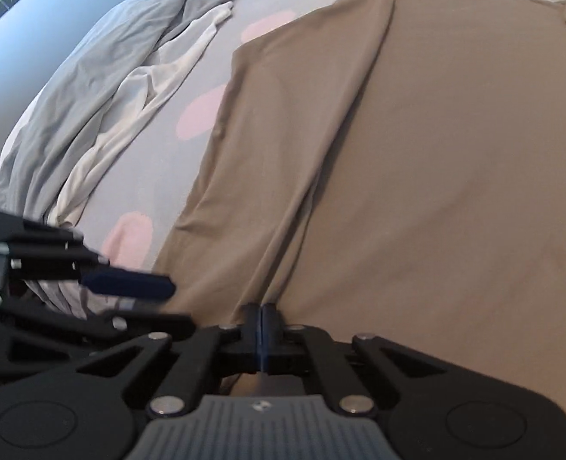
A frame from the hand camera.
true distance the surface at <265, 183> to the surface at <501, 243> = 13.7 cm.
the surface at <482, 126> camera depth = 16.0 cm.
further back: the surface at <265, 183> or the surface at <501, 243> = The surface at <265, 183>.
